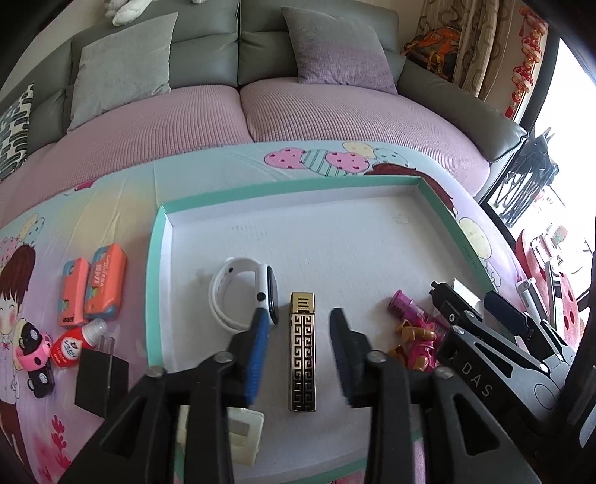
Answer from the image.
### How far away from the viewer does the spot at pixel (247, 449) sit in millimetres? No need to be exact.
91 mm.

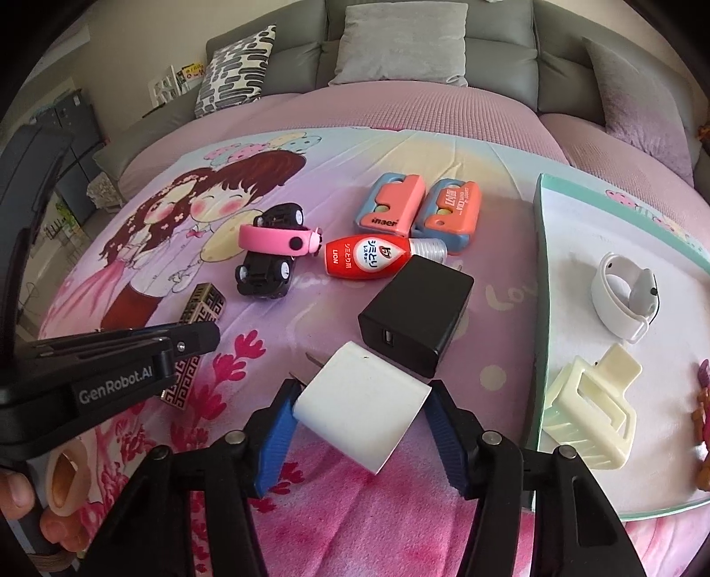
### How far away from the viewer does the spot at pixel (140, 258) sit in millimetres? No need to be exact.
227 mm.

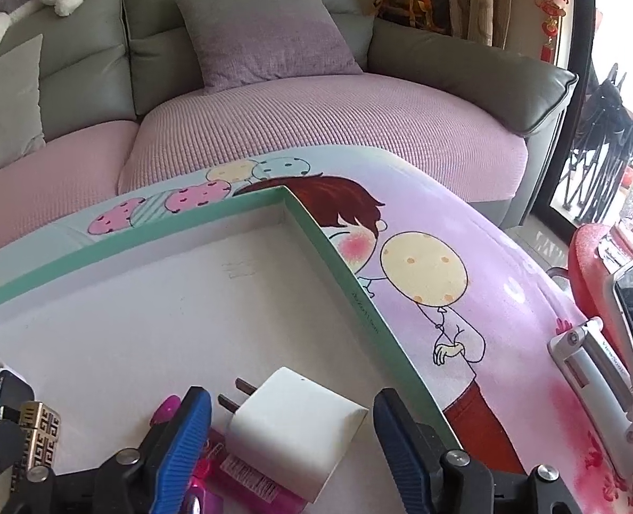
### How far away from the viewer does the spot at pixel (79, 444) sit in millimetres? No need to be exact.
115 mm.

